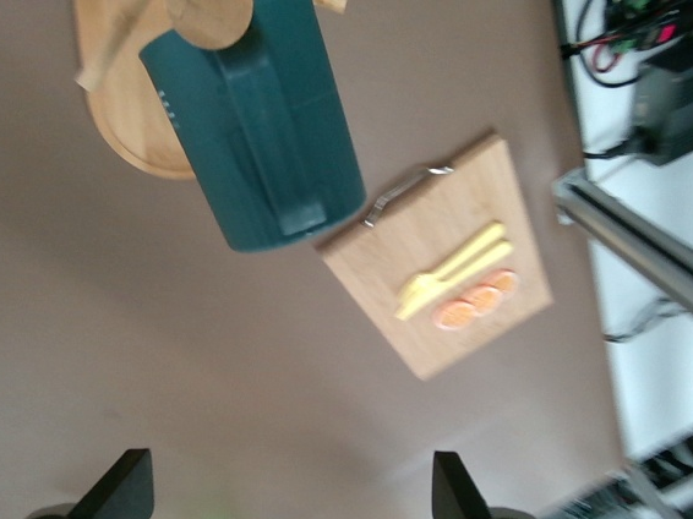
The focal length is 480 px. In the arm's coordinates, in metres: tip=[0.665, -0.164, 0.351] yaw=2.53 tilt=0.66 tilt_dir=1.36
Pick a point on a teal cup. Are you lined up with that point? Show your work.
Teal cup: at (254, 109)
Where the gripper would land if lowered vertically: (192, 130)
Error right in the image ≈ 0.017 m
Error up in the image ≈ 0.095 m
Image right, in the arm's axes = (cos(yaw), sin(yaw)) = (cos(2.53), sin(2.53)) = (-0.819, 0.574)
Image up, in the arm's axes = (-sin(yaw), cos(yaw)) = (-0.574, -0.819)
Move = error right × image right + error up × image up = 0.017 × (-0.819, 0.574) + 0.095 × (-0.574, -0.819) = (-0.068, -0.068) m
New position = tip + move = (0.665, -0.164) + (-0.068, -0.068) = (0.597, -0.232) m
Length of the move = √((-0.068)² + (-0.068)²) = 0.096 m
Lined up (within 0.02 m)? 0.096 ≥ 0.02, so no
